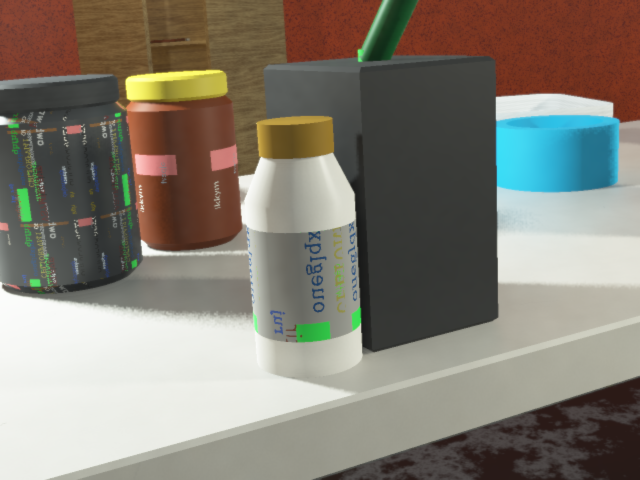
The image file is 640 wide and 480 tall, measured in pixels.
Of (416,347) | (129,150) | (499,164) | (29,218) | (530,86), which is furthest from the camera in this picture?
(530,86)

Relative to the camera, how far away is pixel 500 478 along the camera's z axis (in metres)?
1.634

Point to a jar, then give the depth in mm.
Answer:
(184, 159), 552 mm

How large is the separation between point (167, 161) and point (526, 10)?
11.724 ft

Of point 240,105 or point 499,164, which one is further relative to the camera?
point 240,105

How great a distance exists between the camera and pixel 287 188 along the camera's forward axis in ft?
1.116

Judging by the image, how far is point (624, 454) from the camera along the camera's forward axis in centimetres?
169.4

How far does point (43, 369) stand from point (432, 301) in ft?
0.555

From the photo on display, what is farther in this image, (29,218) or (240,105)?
(240,105)

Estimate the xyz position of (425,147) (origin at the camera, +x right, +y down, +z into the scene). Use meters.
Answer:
(0.044, -0.038, 0.369)

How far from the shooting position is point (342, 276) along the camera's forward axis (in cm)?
35.1

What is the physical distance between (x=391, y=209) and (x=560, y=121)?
1.427 feet

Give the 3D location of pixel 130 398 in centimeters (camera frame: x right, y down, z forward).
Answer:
(-7.3, 6.1, 34.5)

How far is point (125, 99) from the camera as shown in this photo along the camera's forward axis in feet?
7.834

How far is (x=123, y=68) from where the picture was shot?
2365mm

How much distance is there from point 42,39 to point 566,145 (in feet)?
9.799

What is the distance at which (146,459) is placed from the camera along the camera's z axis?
299 mm

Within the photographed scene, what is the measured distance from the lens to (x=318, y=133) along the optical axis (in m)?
0.342
